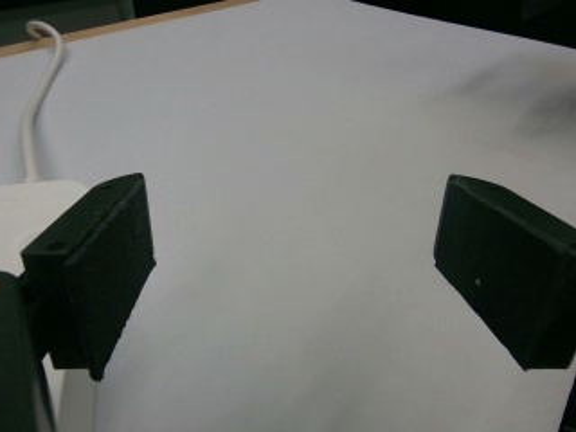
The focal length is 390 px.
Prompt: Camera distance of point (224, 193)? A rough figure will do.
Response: Around 24 centimetres

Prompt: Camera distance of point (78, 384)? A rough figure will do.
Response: Around 13 centimetres

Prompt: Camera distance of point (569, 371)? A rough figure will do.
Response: Around 17 centimetres

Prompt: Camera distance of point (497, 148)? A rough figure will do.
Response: Around 30 centimetres

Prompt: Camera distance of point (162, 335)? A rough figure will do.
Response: Around 16 centimetres

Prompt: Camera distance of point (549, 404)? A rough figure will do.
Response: Around 15 centimetres

